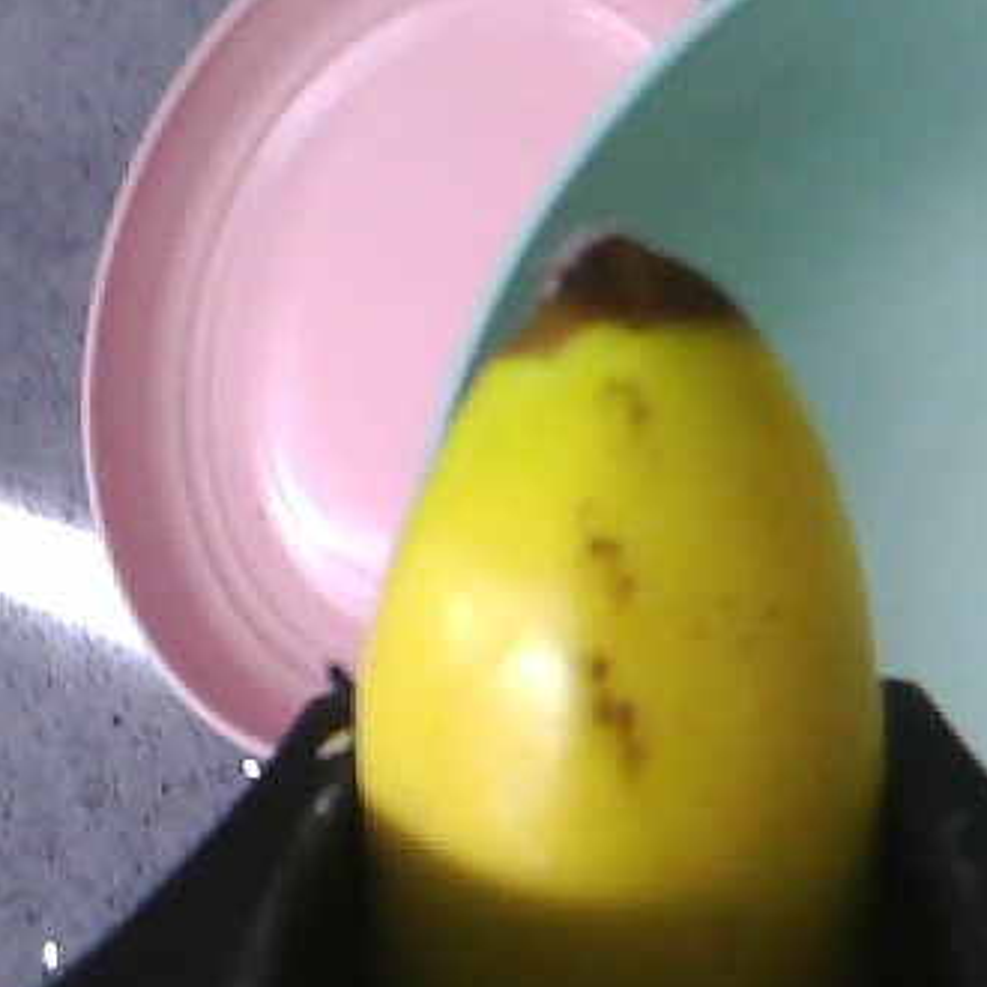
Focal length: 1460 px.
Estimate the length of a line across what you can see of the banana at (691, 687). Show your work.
Actual size ~ 3.5 cm
Opposite edges: (360, 687), (877, 687)
Apparent size = 877 - 360 = 517 px
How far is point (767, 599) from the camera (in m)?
0.092
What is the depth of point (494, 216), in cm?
34.6
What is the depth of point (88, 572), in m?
0.412
